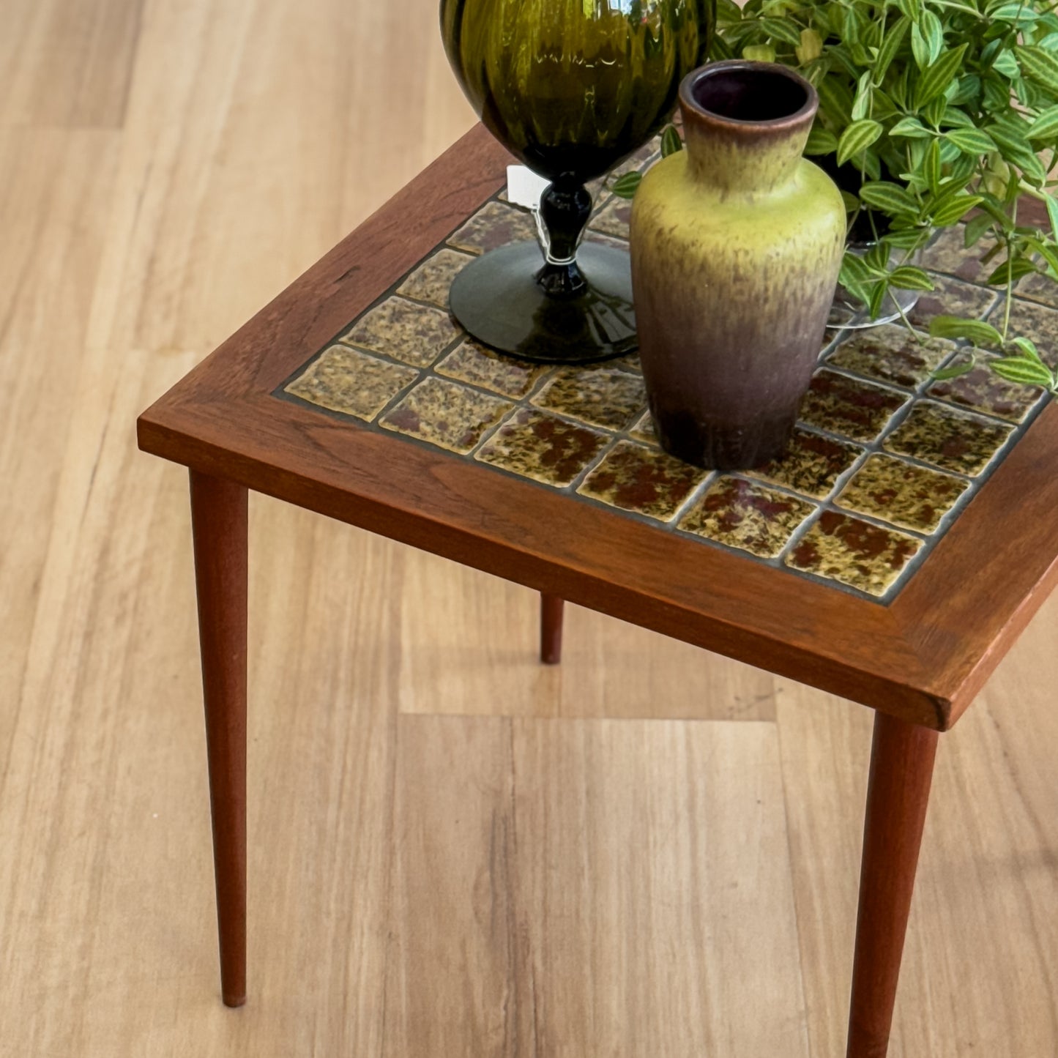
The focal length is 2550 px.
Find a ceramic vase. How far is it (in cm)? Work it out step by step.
Position in the image: (734, 266)
Edges: (717, 466), (753, 64)
Apparent span = sqrt((753 - 717)^2 + (466 - 64)^2) = 404 px
True span ≈ 19.7 cm
Depth = focal length * true span / apparent span = 2550 * 19.7 / 404 = 124.3 cm
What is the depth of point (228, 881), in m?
1.548
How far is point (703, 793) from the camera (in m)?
1.773
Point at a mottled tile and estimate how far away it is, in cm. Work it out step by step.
Position in the image: (746, 516)
Edges: (689, 511), (803, 520)
Apparent span = sqrt((803 - 689)^2 + (520 - 511)^2) = 114 px
True span ≈ 5.8 cm
Depth = focal length * true span / apparent span = 2550 * 5.8 / 114 = 129.7 cm
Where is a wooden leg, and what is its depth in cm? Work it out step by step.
Position in the image: (225, 708)
Edges: (216, 479), (237, 1004)
Apparent span = sqrt((237 - 216)^2 + (1004 - 479)^2) = 525 px
True span ≈ 29.8 cm
Depth = focal length * true span / apparent span = 2550 * 29.8 / 525 = 144.7 cm
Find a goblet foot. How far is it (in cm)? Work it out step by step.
Position in the image: (542, 314)
Edges: (449, 295), (632, 314)
Apparent span = sqrt((632 - 449)^2 + (314 - 295)^2) = 184 px
True span ≈ 10.3 cm
Depth = focal length * true span / apparent span = 2550 * 10.3 / 184 = 142.7 cm
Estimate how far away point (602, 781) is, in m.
1.782
